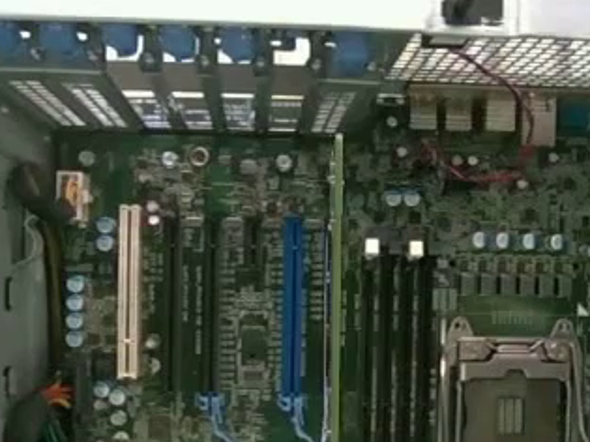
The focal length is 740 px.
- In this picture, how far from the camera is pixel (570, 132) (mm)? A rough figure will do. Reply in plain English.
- Close to 392 millimetres.
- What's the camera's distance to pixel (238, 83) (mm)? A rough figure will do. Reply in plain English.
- Roughly 292 millimetres.
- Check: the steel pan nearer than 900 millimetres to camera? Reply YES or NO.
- I can't tell, because I don't see any steel pan.
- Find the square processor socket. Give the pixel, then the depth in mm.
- (514, 416), 377 millimetres
